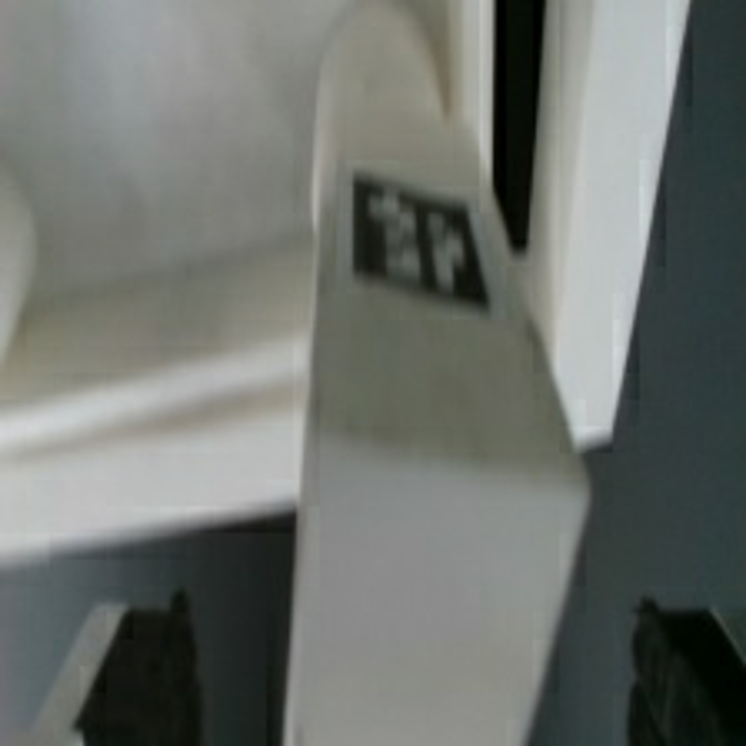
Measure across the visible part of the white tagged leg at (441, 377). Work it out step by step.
Real span ≈ 3.0 cm
Edges: (314, 371), (550, 383)
Span in pixels = √((550 - 314)² + (383 - 371)²) = 236 px
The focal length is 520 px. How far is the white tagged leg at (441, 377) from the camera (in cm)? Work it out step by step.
Distance from the camera = focal length · real span / span in pixels = 520 · 3.0 / 236 = 6.6 cm
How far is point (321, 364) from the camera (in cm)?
6.1
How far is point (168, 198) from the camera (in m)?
0.154
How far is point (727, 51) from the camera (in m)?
0.148
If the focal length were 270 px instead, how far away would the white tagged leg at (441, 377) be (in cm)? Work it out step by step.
Distance from the camera = focal length · real span / span in pixels = 270 · 3.0 / 236 = 3.4 cm
